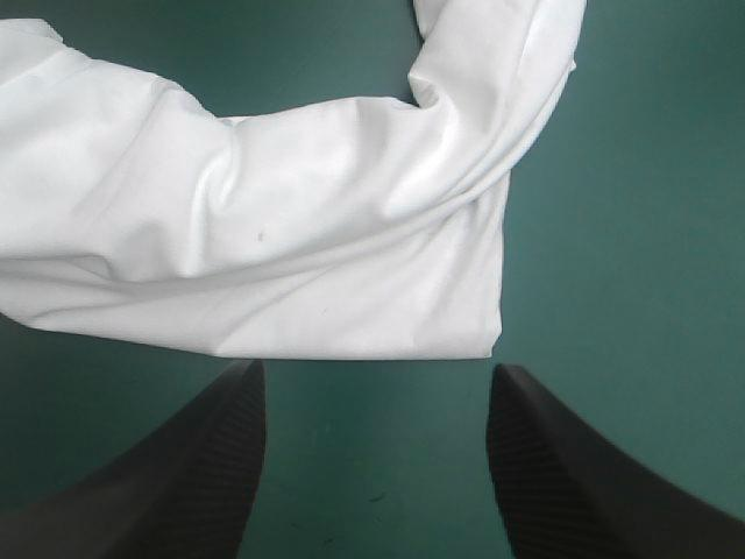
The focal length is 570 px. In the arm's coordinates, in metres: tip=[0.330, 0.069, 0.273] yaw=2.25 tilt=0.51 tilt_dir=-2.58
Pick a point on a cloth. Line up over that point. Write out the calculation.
Cloth: at (330, 230)
Where the gripper would land: (348, 363)
Offset right in the image ~ -0.012 m
Offset up in the image ~ 0.065 m
Image right, in the arm's axes = (cos(yaw), sin(yaw)) = (cos(2.25), sin(2.25)) = (-0.628, 0.778)
Image up, in the arm's axes = (-sin(yaw), cos(yaw)) = (-0.778, -0.628)
Move = offset right * image right + offset up * image up = -0.012 * (-0.628, 0.778) + 0.065 * (-0.778, -0.628) = (-0.043, -0.050) m
Goal = tip + move = (0.330, 0.069) + (-0.043, -0.050) = (0.287, 0.019) m
Distance to move = sqrt((-0.043)**2 + (-0.050)**2) = 0.066 m
Already lined up (within 0.02 m)? 0.066 >= 0.02, so no
